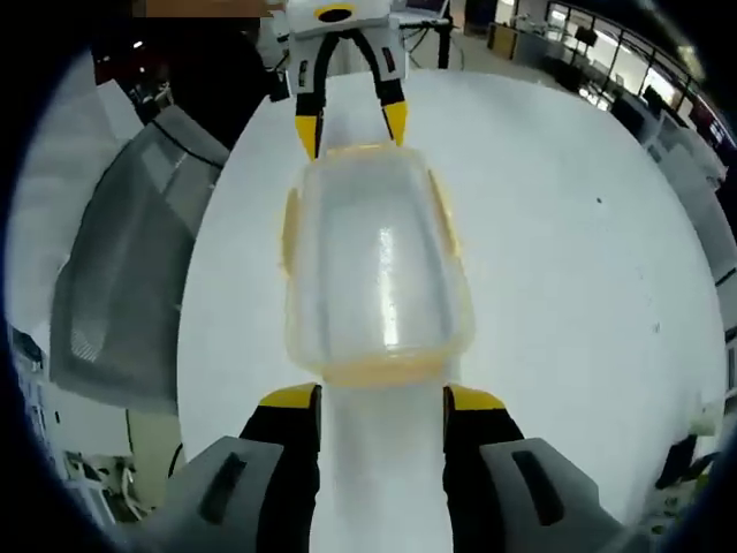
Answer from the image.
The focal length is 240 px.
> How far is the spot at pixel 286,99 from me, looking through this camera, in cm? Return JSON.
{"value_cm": 41.6}
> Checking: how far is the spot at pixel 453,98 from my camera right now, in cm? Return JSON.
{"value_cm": 35.8}
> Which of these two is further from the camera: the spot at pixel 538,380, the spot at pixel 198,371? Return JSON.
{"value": "spot at pixel 198,371"}
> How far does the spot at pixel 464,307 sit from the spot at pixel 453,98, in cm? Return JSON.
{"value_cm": 41.1}
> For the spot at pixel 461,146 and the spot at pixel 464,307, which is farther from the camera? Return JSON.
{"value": "spot at pixel 461,146"}
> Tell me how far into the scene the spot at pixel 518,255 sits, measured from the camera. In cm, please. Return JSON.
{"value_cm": 21.6}
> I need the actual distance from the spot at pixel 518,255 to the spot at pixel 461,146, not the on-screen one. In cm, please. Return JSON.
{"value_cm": 17.6}
